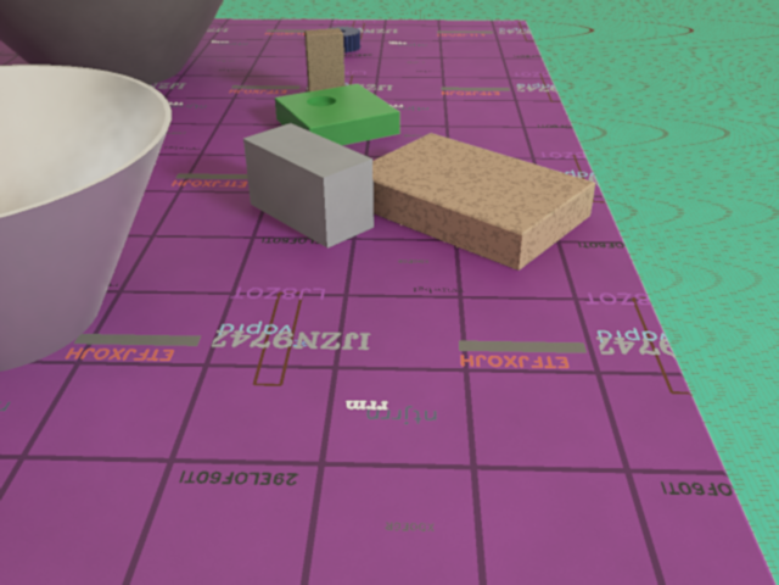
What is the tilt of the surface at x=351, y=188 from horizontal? around 90°
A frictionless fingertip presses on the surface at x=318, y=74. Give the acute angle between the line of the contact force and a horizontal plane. around 0°
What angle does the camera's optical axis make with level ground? around 34°
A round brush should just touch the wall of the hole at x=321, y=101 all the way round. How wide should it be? around 2.0 cm
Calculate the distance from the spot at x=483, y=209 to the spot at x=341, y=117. around 15.8 cm
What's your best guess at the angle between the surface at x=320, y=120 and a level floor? around 2°
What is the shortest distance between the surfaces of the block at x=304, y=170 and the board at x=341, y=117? around 5.2 cm
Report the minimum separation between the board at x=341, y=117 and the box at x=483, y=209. around 5.2 cm
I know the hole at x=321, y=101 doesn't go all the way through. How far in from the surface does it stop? around 0.4 cm
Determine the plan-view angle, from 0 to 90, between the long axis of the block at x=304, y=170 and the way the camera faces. around 43°
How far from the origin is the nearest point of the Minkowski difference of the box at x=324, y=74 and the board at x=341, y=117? around 0.6 cm
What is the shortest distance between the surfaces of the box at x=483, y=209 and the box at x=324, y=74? around 12.1 cm
